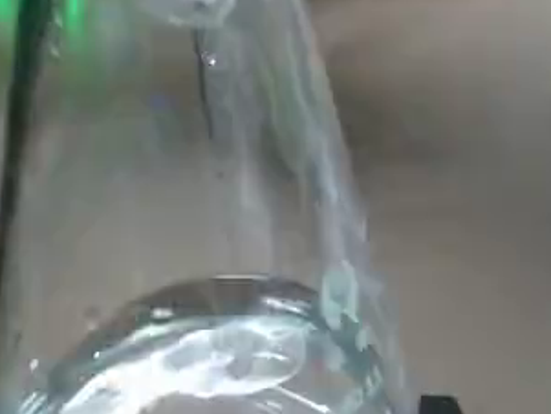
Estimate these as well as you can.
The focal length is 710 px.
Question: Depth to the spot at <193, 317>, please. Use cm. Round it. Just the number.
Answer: 18

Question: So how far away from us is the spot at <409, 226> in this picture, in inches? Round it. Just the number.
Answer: 20

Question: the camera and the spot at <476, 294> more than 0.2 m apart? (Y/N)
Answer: Y

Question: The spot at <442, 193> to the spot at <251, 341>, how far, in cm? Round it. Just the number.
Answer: 37

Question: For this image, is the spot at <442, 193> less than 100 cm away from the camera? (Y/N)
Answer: Y

